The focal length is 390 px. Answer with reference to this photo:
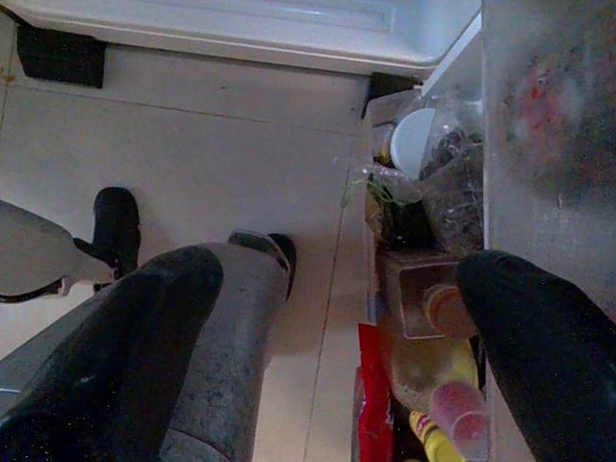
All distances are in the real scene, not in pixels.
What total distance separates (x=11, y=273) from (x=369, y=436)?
368 millimetres

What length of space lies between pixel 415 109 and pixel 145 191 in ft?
1.40

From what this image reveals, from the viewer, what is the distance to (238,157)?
604 millimetres

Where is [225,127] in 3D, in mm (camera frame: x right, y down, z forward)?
(-126, -151, 598)

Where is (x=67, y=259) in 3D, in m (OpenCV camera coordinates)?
(-0.266, 0.037, 0.430)

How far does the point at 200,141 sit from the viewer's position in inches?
23.70

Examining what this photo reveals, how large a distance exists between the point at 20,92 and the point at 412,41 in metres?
0.59

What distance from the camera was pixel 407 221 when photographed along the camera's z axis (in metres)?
0.40

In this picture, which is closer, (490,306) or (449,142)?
(490,306)

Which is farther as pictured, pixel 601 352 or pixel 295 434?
pixel 295 434

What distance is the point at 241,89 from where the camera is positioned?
588 mm

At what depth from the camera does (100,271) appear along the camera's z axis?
0.51 meters

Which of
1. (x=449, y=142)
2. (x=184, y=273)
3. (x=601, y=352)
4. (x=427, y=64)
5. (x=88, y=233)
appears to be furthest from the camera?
(x=88, y=233)

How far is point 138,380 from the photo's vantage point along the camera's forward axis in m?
0.06

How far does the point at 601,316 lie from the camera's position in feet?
0.22

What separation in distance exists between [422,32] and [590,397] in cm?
53.2

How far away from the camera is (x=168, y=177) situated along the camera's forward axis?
610 millimetres

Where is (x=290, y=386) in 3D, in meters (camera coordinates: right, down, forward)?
(-0.029, 0.267, 0.645)

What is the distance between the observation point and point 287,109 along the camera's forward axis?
58.8 centimetres

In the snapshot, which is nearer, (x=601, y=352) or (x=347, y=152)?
(x=601, y=352)

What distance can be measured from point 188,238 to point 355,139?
30.6cm

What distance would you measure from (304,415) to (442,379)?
381mm

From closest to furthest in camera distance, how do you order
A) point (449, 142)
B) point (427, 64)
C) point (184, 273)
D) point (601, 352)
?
point (601, 352) → point (184, 273) → point (449, 142) → point (427, 64)
